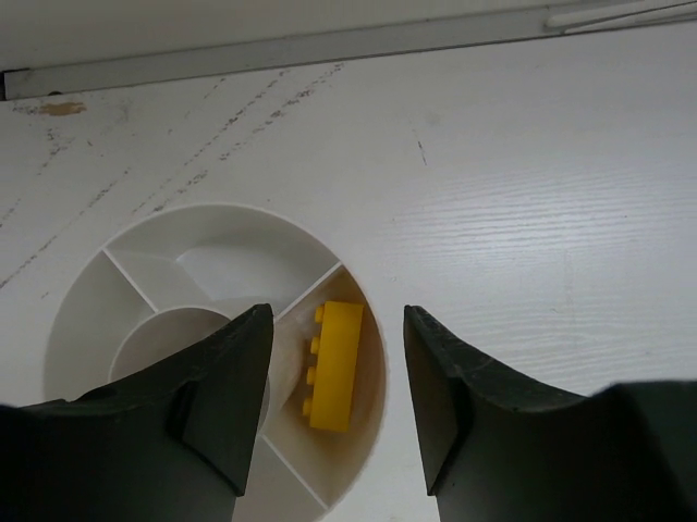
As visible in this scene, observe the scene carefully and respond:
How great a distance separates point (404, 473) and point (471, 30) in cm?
30.2

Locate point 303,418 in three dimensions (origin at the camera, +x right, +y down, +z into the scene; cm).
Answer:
(-2.4, 7.6, 21.4)

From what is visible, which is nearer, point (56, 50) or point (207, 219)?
point (207, 219)

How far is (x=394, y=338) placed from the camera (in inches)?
10.65

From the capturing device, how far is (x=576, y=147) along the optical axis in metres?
0.28

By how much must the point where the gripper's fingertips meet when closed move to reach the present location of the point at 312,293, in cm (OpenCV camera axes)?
(-1.1, -0.5, 3.2)

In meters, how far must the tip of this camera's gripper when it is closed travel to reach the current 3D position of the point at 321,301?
0.06

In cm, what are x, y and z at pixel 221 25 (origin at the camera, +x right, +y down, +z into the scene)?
(-8.8, -16.4, 28.7)

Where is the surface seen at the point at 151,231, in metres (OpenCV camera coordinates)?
(-0.090, -0.016, 0.191)

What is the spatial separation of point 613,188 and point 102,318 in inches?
12.13

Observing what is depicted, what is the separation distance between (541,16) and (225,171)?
24.5 centimetres

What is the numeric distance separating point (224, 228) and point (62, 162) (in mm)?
153

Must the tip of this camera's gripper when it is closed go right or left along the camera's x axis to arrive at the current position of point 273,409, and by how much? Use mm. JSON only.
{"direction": "left", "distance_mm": 26}

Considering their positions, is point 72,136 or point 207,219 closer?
point 207,219

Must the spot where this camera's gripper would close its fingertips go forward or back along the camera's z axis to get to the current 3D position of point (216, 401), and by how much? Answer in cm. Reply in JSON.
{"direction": "back", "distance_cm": 5.9}

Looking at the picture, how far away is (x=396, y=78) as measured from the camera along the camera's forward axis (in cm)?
28.1

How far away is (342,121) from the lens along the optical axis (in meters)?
0.28

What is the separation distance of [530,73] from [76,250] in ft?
1.06

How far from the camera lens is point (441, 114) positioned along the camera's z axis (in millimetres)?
278

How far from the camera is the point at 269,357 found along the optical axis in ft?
0.49

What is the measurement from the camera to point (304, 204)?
0.907 ft

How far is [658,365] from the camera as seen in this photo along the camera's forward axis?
10.45 inches

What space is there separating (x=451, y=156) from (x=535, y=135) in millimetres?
57

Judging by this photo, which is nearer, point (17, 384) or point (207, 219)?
point (207, 219)

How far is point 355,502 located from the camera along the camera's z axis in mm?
265

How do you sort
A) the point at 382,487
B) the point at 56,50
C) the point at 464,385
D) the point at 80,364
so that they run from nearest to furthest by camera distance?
the point at 464,385 < the point at 80,364 < the point at 382,487 < the point at 56,50

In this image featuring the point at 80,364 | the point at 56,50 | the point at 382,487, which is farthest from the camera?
the point at 56,50
